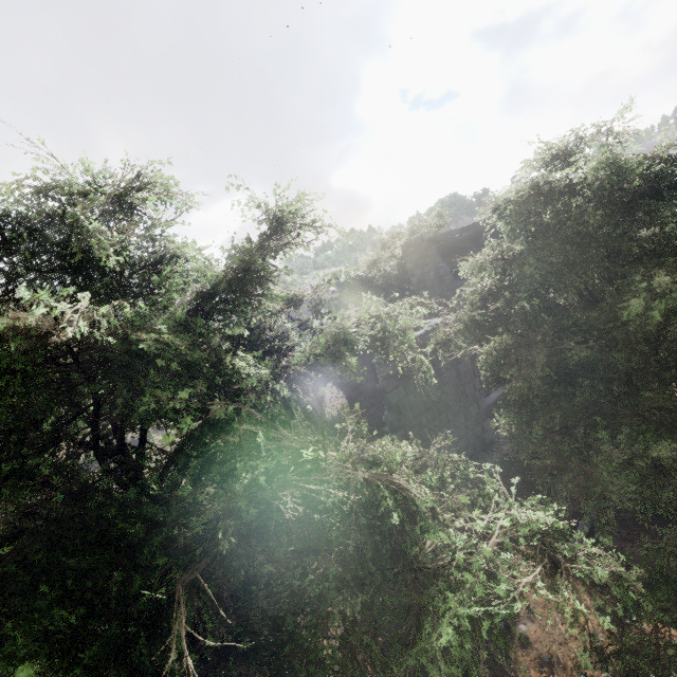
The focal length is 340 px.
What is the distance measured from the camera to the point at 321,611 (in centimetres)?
297

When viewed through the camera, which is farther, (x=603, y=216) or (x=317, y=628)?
(x=603, y=216)

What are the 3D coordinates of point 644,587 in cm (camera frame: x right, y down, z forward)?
(357, 290, 395)

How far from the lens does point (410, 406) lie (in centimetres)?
1092

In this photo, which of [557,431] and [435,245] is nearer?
[557,431]

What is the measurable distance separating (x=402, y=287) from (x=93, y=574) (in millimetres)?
24234

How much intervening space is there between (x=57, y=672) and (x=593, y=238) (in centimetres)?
826

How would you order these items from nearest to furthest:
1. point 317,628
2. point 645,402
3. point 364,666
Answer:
point 317,628 → point 364,666 → point 645,402

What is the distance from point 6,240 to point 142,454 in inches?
133

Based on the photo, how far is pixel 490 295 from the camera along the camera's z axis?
27.0ft

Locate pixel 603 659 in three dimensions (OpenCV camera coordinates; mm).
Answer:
(2760, 3344, 3525)

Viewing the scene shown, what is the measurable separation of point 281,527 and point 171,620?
83cm

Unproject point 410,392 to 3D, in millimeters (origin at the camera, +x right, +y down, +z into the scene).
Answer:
(2350, 1767, 10977)

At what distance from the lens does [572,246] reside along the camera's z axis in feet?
19.2

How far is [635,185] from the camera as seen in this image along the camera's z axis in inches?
194

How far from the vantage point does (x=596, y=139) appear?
17.9 ft

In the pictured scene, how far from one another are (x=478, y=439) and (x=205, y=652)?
39.2 ft

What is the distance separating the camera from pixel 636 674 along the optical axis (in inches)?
130

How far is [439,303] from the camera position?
19.0 metres

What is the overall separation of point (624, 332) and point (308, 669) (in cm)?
639

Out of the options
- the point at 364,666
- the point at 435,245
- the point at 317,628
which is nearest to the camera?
the point at 317,628

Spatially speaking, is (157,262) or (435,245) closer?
(157,262)

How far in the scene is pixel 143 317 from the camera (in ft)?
10.5
